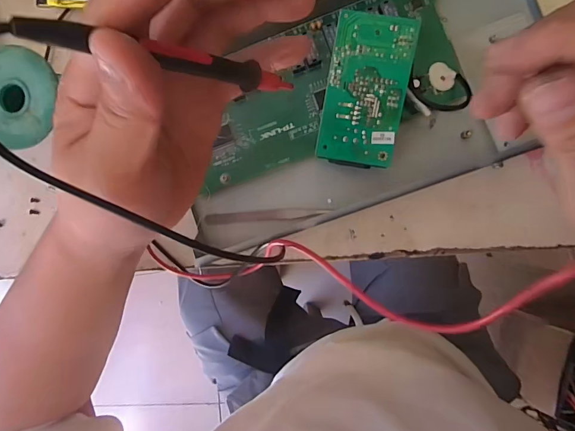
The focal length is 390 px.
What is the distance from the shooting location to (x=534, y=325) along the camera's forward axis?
2.849 ft

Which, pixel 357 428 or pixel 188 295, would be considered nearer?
pixel 357 428

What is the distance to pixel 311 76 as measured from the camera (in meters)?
0.298

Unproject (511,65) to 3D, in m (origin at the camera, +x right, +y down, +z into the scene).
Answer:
(0.075, -0.051, 0.133)

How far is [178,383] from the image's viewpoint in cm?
110.5

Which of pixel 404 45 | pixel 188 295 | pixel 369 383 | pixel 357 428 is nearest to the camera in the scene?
pixel 404 45

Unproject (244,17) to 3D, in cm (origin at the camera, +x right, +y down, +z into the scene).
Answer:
(-1.8, -8.4, 16.3)

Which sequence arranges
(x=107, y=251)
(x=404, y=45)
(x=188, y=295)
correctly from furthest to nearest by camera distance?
1. (x=188, y=295)
2. (x=404, y=45)
3. (x=107, y=251)

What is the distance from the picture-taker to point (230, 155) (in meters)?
0.300

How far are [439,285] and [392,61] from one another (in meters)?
0.363

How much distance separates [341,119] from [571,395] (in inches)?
29.59

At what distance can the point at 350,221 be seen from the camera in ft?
0.993

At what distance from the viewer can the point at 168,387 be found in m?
1.090

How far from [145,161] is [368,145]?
17.0 cm

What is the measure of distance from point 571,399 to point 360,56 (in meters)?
0.772

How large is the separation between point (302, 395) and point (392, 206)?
0.185m

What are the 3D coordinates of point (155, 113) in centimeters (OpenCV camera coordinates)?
(-4.4, -3.4, 12.7)

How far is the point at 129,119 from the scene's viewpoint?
0.124m

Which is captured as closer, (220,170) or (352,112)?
(352,112)

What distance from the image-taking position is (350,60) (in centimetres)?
25.6

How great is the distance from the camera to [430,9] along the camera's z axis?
0.290 metres

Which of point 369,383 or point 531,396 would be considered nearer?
point 369,383
